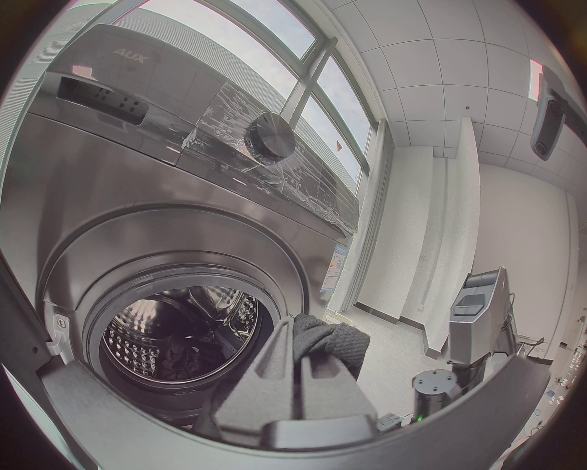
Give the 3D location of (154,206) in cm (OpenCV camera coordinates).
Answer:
(-12.6, -2.6, 11.3)

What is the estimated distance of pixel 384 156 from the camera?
6.452ft

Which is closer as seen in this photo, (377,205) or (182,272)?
(182,272)

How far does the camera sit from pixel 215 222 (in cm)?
16.3

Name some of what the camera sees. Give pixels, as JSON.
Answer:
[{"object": "plain white wall", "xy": [526, 244]}]

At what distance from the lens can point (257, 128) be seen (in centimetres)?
14.7

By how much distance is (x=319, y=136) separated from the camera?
1.285 metres

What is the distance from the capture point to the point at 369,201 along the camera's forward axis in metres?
1.840

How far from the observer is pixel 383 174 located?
2025 millimetres

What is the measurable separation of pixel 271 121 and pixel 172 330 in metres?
0.585

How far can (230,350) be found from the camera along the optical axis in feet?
1.256

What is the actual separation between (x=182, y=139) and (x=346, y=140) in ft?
6.317

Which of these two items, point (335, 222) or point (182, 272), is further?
point (335, 222)

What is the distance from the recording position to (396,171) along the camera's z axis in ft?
7.340

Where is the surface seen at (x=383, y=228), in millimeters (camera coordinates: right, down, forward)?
(1371, -101, 2211)

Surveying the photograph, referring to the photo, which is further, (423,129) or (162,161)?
(423,129)

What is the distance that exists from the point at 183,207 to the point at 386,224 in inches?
100.92

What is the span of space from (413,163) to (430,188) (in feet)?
1.722
